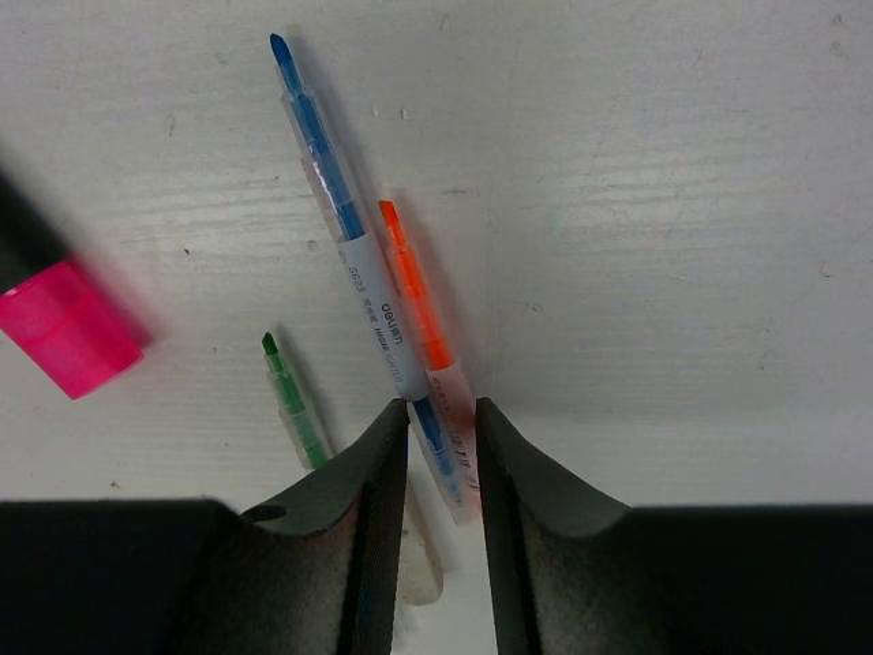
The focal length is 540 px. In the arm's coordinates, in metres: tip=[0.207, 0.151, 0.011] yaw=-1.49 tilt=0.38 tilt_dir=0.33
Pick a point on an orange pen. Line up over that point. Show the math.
Orange pen: pixel (453, 395)
Spot straight below the gripper: (443, 394)
Offset right in the picture ≈ 0.003 m
Offset up in the picture ≈ 0.000 m
Picture right, in the arm's axes = (cos(yaw), sin(yaw)) = (cos(-1.49), sin(-1.49)) = (0.081, -0.997)
Picture up, in the arm's axes = (-sin(yaw), cos(yaw)) = (0.997, 0.081)
Move = offset right · picture right + offset up · picture up = 0.003 · (0.081, -0.997) + 0.000 · (0.997, 0.081) = (0.000, -0.003) m
New position = tip + move = (0.207, 0.151) + (0.000, -0.003) = (0.207, 0.148) m
Length of the move = √(0.000² + (-0.003)²) = 0.003 m
Lined up before the move (within 0.02 m)? 0.003 < 0.02, so yes
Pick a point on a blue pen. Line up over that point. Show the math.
Blue pen: pixel (362, 258)
Spot straight below the gripper: (443, 394)
Offset right in the picture ≈ -0.020 m
Offset up in the picture ≈ 0.041 m
Picture right, in the arm's axes = (cos(yaw), sin(yaw)) = (cos(-1.49), sin(-1.49)) = (0.081, -0.997)
Picture up, in the arm's axes = (-sin(yaw), cos(yaw)) = (0.997, 0.081)
Move = offset right · picture right + offset up · picture up = -0.020 · (0.081, -0.997) + 0.041 · (0.997, 0.081) = (0.039, 0.023) m
New position = tip + move = (0.207, 0.151) + (0.039, 0.023) = (0.246, 0.174) m
Length of the move = √(0.039² + 0.023²) = 0.045 m
Lined up before the move (within 0.02 m)? 0.045 ≥ 0.02, so no
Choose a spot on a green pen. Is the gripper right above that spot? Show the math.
Green pen: pixel (302, 426)
Spot straight below the gripper: (443, 394)
Offset right in the picture ≈ -0.042 m
Offset up in the picture ≈ -0.013 m
Picture right, in the arm's axes = (cos(yaw), sin(yaw)) = (cos(-1.49), sin(-1.49)) = (0.081, -0.997)
Picture up, in the arm's axes = (-sin(yaw), cos(yaw)) = (0.997, 0.081)
Move = offset right · picture right + offset up · picture up = -0.042 · (0.081, -0.997) + (-0.013) · (0.997, 0.081) = (-0.016, 0.041) m
New position = tip + move = (0.207, 0.151) + (-0.016, 0.041) = (0.191, 0.192) m
Length of the move = √((-0.016)² + 0.041²) = 0.044 m
Lined up (within 0.02 m)? 0.044 ≥ 0.02, so no
